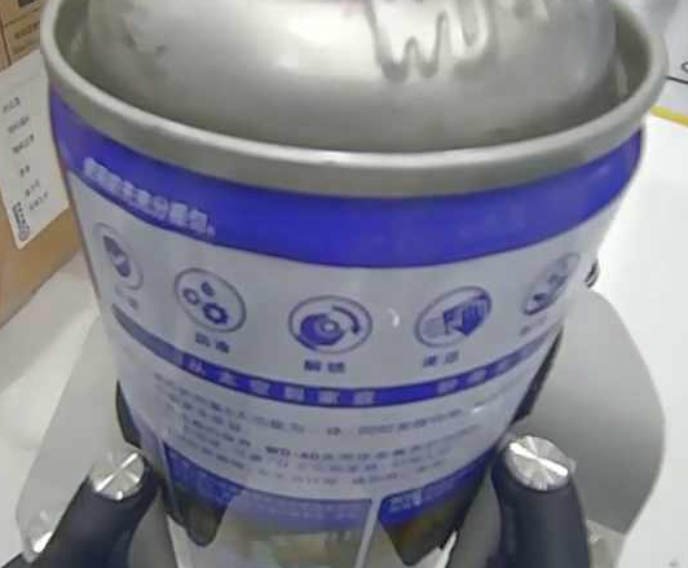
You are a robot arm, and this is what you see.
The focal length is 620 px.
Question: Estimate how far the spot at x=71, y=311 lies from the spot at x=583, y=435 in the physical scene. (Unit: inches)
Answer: 9.9in

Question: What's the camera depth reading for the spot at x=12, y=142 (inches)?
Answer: 9.4in

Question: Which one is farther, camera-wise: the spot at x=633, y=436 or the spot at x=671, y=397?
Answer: The spot at x=671, y=397

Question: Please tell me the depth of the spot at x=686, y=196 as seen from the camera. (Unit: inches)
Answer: 16.9in

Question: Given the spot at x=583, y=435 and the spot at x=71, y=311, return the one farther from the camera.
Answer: The spot at x=71, y=311

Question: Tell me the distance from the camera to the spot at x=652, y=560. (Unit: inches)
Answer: 9.1in

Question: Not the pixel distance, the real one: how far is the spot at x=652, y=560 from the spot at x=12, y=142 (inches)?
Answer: 11.7in

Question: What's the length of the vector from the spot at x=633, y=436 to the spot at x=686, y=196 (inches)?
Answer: 15.5in

